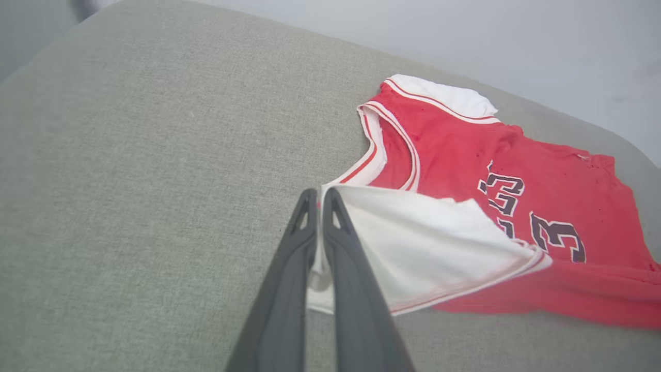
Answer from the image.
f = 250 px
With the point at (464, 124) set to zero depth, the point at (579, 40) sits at 23 centimetres.
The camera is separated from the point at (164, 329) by 15 centimetres.
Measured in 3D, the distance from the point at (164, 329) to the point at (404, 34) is 66 centimetres.
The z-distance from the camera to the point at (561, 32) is 54 centimetres.
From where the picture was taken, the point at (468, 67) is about 63 centimetres away.
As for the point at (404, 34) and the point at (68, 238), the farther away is the point at (404, 34).
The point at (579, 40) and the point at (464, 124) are 52 centimetres apart.
